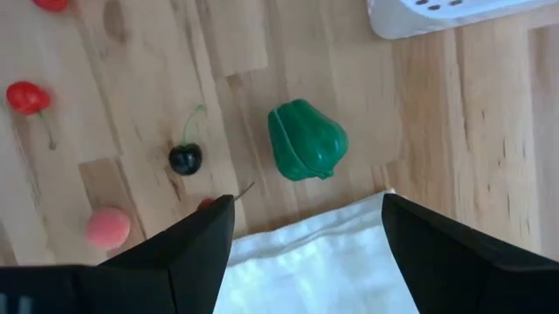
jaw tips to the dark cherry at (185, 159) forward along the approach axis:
9.8 centimetres
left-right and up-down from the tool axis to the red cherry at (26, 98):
left by 20.4 centimetres, up by 2.4 centimetres
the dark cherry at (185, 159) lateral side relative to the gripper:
left
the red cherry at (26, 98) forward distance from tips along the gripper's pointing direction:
11.7 centimetres
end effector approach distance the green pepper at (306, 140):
7.9 centimetres
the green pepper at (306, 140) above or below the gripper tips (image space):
above
